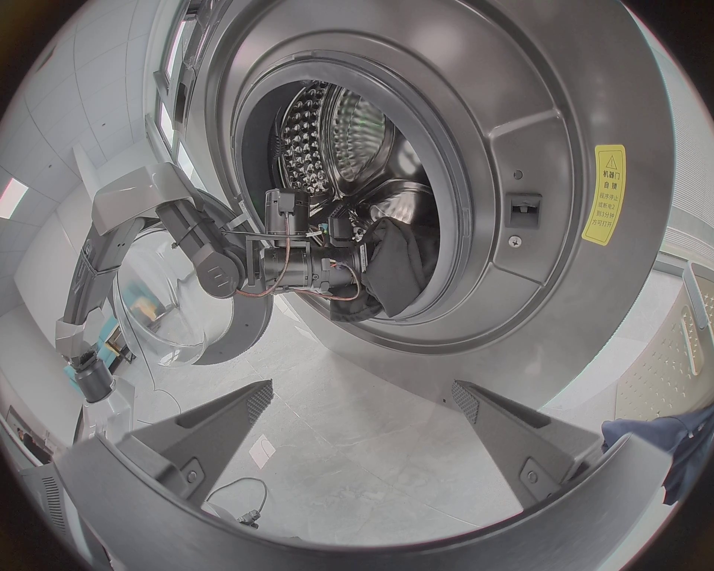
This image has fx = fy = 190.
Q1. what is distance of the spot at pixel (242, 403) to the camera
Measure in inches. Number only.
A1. 2.6

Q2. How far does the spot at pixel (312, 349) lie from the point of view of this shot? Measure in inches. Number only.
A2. 26.9

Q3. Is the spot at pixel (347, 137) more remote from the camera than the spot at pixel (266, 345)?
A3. nope

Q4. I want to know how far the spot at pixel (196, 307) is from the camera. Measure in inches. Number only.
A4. 10.9

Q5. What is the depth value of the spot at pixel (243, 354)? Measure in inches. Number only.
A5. 31.3

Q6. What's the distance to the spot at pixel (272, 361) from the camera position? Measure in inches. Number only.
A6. 27.7

